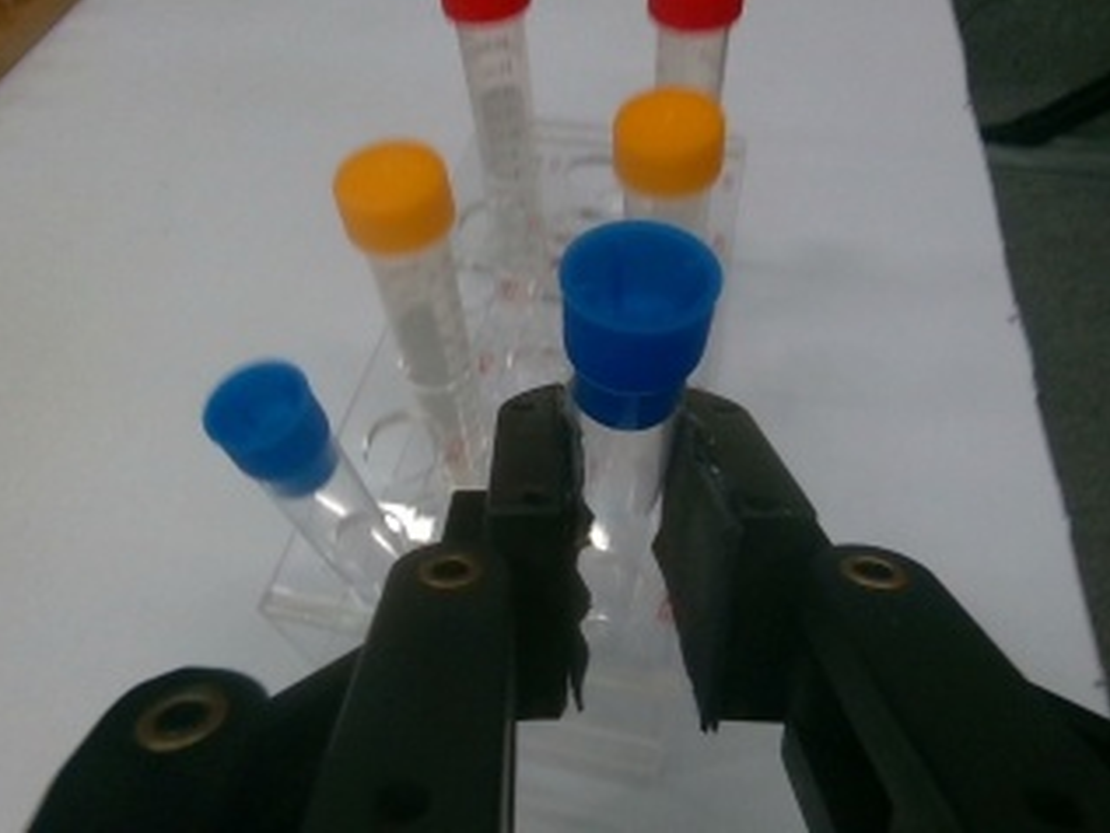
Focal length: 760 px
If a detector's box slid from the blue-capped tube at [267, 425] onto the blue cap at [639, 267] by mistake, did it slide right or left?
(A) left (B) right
B

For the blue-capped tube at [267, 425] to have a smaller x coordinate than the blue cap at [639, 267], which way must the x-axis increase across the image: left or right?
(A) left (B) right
B

